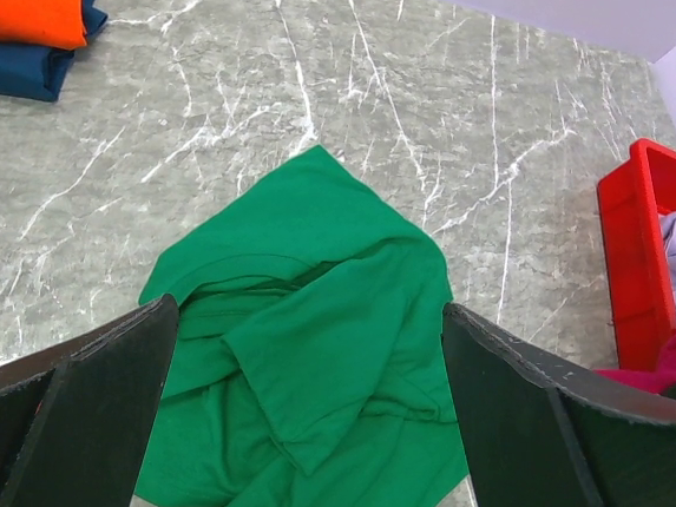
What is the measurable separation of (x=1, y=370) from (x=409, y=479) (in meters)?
0.355

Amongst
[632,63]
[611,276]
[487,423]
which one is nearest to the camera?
[487,423]

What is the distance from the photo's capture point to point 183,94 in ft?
1.452

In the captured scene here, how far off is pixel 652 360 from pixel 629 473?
503 millimetres

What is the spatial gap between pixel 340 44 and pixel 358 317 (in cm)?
34.1

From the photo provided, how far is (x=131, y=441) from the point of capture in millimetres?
115

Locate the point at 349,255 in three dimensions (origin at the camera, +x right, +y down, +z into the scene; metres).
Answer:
(0.010, 0.002, 0.395)

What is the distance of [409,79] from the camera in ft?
1.860

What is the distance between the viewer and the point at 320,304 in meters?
0.365

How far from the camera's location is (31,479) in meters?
0.076

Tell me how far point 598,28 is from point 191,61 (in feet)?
2.137

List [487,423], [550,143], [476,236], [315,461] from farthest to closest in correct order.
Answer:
1. [550,143]
2. [476,236]
3. [315,461]
4. [487,423]

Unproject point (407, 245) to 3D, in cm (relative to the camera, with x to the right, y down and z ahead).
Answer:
(6.5, -0.7, 43.3)

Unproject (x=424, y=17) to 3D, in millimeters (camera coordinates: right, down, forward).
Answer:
(116, -320, 626)

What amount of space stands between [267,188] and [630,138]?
0.584m

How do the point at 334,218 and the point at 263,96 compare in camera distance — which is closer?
the point at 334,218

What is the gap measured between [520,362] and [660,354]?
440 millimetres

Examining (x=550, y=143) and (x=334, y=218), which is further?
(x=550, y=143)

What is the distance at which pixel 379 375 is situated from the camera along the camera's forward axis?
359mm

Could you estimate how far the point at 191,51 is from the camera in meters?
0.466

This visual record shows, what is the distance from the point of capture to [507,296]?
0.493 m

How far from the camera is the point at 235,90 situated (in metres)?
0.467

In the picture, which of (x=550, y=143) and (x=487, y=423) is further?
(x=550, y=143)
